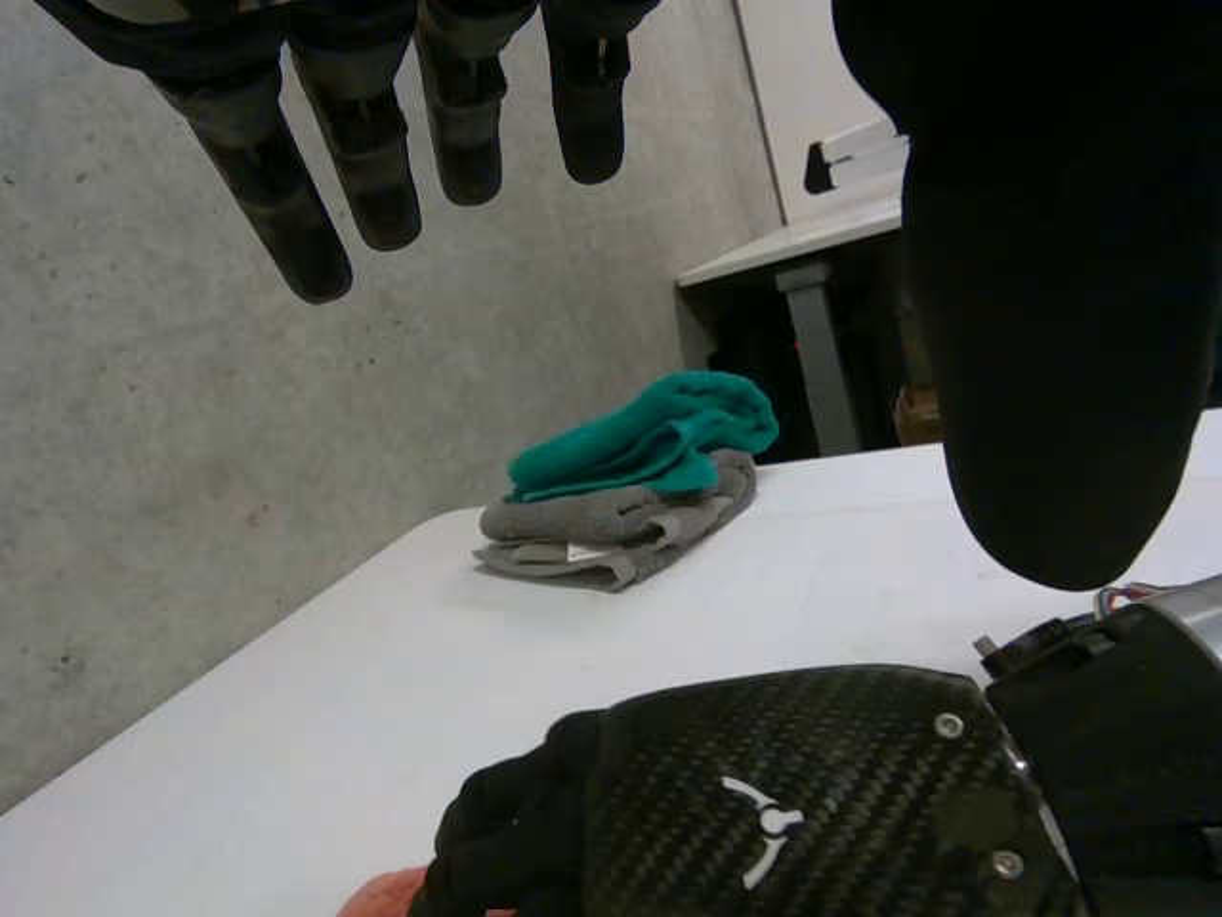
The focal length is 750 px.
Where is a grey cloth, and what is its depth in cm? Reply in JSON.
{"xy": [655, 526], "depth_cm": 58.4}
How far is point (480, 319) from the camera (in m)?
1.109
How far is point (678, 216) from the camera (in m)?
1.816
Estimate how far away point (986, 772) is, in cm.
14.5
